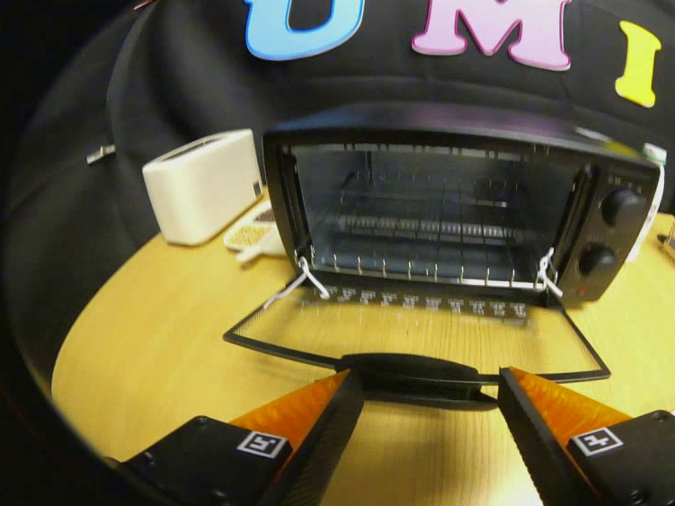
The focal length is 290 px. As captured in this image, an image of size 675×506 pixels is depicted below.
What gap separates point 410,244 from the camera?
34.2 centimetres

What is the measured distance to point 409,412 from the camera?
0.649ft

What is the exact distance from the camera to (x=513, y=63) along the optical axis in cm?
40.7

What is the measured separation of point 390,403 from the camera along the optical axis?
0.21 m

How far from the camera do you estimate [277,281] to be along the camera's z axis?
366mm

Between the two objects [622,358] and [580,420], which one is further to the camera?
[622,358]

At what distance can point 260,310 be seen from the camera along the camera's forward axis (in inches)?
12.84

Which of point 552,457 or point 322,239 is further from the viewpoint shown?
point 322,239

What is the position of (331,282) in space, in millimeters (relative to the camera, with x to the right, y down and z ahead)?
(-7, 34, 303)

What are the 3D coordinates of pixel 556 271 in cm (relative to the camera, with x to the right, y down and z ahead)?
(20.2, 2.1, 22.0)

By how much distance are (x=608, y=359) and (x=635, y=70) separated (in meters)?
0.79

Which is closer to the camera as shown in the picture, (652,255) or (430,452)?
(430,452)

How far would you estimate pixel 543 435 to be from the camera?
6.1 cm

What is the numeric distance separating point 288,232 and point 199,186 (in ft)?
0.76

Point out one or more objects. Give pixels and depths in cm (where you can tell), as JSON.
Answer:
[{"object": "wire rack", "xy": [428, 228]}, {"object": "black toaster oven", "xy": [616, 186], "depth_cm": 14.4}, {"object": "white toaster", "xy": [201, 186], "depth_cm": 41.4}]

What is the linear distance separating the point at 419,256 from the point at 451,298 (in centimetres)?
6.8

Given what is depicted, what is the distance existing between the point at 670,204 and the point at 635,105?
439 millimetres

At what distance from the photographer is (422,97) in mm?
506
